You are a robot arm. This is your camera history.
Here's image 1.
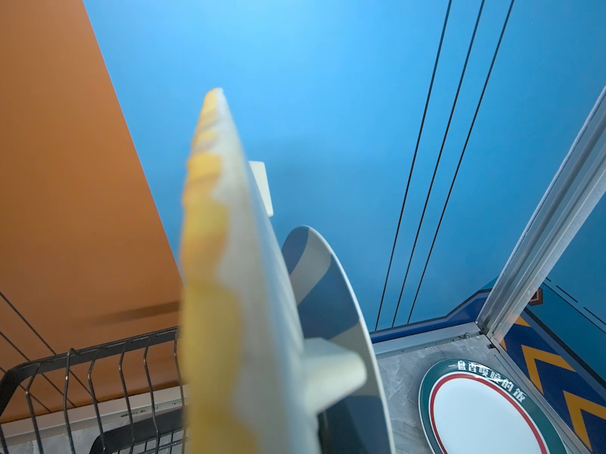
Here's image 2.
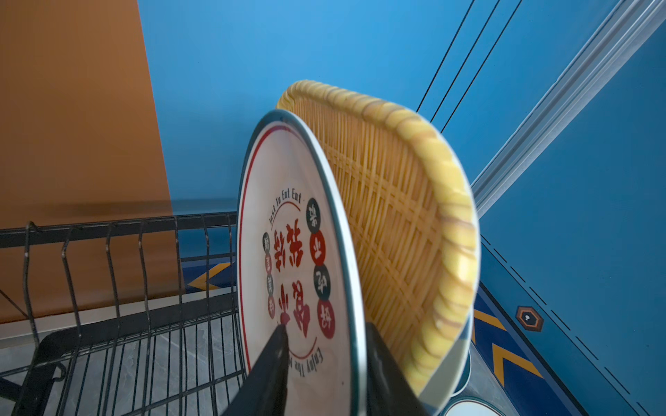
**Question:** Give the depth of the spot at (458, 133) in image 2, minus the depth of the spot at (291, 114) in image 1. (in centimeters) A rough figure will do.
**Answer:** 13

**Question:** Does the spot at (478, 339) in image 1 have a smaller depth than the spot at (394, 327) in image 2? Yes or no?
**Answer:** no

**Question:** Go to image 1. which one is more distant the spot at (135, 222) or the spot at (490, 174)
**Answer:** spot at (490, 174)

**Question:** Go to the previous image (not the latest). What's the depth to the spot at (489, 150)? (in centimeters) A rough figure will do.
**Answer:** 35

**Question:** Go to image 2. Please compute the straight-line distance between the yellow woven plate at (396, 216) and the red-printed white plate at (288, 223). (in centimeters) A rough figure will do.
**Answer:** 7

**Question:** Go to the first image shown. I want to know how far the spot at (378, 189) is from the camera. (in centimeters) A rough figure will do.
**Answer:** 34

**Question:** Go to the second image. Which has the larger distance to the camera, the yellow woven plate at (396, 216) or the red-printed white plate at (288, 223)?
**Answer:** red-printed white plate

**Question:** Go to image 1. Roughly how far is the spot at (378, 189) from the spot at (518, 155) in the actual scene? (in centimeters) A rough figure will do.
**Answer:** 21

